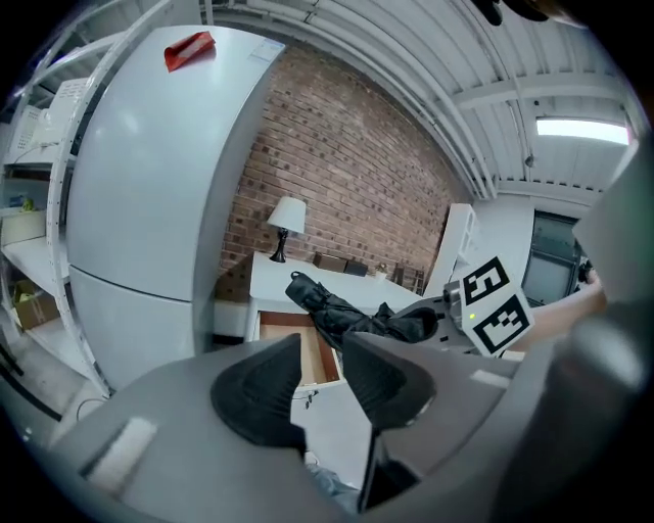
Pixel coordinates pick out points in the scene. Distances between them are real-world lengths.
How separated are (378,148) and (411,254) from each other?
1154 millimetres

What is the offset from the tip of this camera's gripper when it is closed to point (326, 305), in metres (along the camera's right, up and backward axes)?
(-0.006, -0.008, -0.090)

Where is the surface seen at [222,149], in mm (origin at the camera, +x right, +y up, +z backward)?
(-250, 270, -289)

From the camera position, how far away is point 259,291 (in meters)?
0.454

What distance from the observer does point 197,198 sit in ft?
0.959

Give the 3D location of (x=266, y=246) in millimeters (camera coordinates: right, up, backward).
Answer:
(-382, 86, -971)

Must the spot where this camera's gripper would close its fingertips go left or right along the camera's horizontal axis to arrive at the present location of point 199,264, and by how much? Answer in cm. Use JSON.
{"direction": "left", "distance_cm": 38.1}

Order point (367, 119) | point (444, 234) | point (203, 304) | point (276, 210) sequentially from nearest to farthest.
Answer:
point (203, 304), point (276, 210), point (367, 119), point (444, 234)

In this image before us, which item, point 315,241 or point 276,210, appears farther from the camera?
point 315,241

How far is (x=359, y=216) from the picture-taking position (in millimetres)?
1205

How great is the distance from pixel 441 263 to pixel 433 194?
876 millimetres

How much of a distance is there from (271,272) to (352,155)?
1041mm

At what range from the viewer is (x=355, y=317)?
0.193 meters

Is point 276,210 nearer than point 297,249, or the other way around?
point 276,210

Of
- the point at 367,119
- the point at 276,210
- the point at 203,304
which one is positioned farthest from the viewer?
the point at 367,119

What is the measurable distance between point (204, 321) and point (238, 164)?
2.372 feet

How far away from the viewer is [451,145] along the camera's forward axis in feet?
4.368

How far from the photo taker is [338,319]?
18.8 cm

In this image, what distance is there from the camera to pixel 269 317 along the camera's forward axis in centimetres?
59.5

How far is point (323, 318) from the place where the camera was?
0.192 meters

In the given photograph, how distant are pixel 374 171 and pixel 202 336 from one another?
62.03 inches

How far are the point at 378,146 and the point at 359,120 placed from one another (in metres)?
0.278

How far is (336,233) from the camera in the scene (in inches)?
45.74

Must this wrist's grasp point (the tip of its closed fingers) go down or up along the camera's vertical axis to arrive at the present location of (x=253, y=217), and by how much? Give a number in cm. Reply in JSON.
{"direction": "up", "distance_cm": 31.9}

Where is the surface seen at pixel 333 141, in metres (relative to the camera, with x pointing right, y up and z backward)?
(0.066, 0.864, -0.962)

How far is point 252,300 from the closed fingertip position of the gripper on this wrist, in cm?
45.8

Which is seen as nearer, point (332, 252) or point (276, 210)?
point (276, 210)
